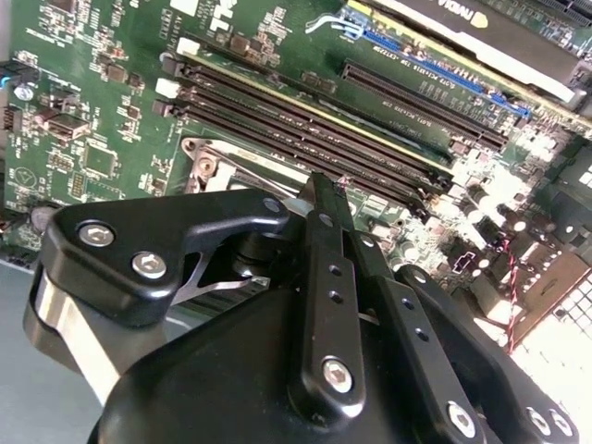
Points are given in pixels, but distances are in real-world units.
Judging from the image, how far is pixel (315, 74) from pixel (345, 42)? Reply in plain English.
Around 0.8 inches.
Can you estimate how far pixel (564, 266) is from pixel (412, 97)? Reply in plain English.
Straight line: 4.9 inches.
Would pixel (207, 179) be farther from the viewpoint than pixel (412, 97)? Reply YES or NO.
YES
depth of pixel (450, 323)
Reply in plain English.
4.0 inches from the camera.
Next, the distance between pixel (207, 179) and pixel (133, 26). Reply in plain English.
I'd say 3.2 inches.
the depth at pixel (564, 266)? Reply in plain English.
Roughly 7.7 inches.
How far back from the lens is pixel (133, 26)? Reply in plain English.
Roughly 6.7 inches from the viewpoint.
